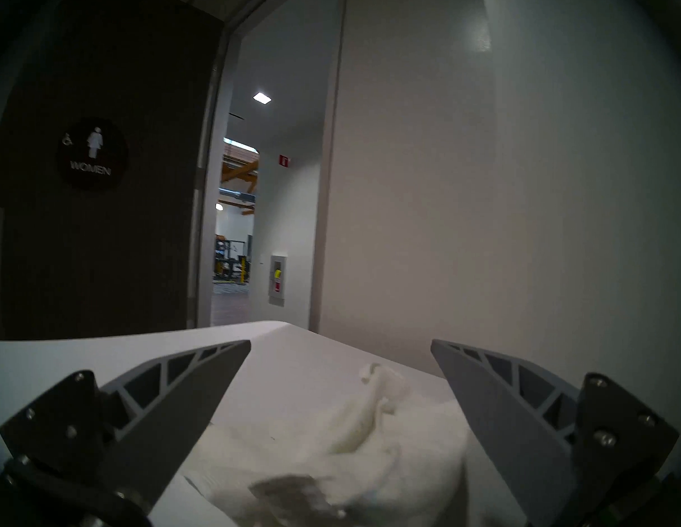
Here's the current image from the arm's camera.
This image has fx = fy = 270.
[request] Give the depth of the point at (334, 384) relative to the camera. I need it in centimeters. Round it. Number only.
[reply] 34
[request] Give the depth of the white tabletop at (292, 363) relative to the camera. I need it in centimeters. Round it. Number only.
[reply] 38
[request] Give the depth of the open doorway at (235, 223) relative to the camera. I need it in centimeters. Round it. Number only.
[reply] 515
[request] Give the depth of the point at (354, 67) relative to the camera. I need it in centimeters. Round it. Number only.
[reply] 63
